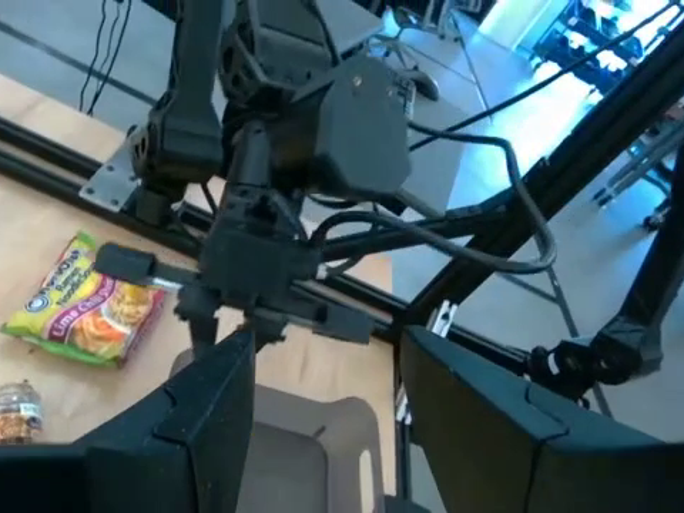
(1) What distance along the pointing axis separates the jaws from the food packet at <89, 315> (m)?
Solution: 0.281m.
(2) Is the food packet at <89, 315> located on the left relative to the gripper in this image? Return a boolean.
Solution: True
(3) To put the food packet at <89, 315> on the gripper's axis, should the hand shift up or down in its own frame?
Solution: Down.
